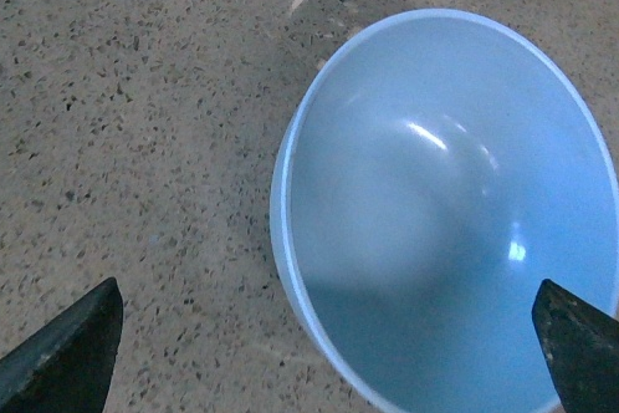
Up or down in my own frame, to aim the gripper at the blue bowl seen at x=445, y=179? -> down
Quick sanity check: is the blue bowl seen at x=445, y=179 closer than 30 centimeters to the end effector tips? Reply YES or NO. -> YES
